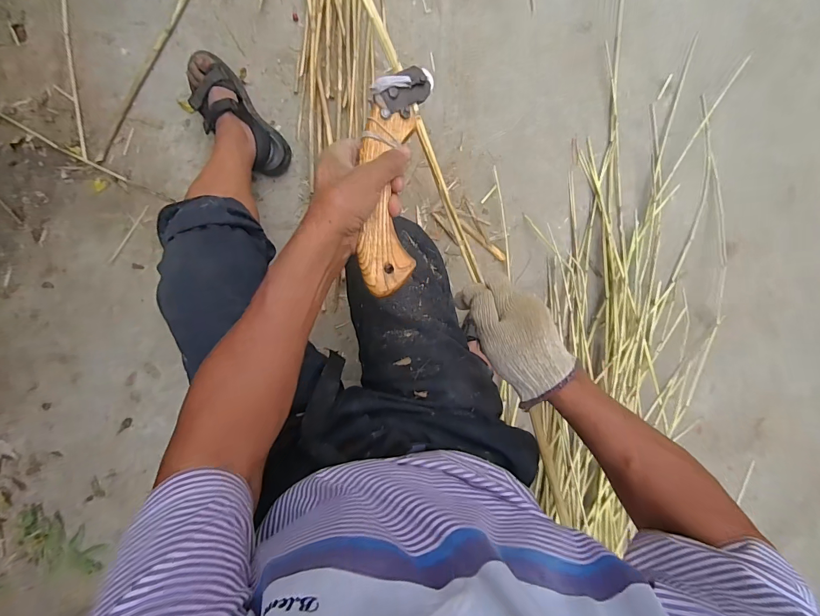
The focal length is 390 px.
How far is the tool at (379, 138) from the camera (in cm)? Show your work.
Opposite edges: (402, 69), (380, 297)
True size across the view ≈ 22.7 cm
Apparent size = √((402 − 380)² + (297 − 69)²) = 229 px
Depth = focal length × true size ÷ apparent size = 390 × 22.7 ÷ 229 = 38.7 cm
